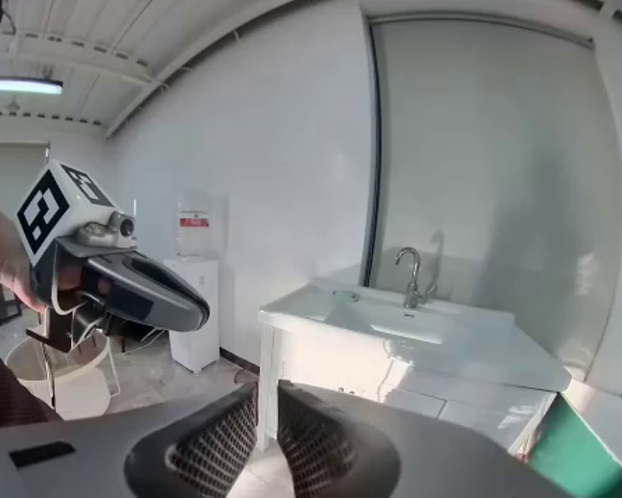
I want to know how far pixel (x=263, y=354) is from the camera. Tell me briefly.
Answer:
Close to 70cm.
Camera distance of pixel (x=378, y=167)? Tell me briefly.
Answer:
108cm.
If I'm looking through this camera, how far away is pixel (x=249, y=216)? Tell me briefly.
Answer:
Estimated at 127cm.
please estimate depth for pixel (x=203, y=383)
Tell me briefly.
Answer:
About 112cm from the camera.
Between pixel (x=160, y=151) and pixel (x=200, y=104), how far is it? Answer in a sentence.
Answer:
It's about 70cm.
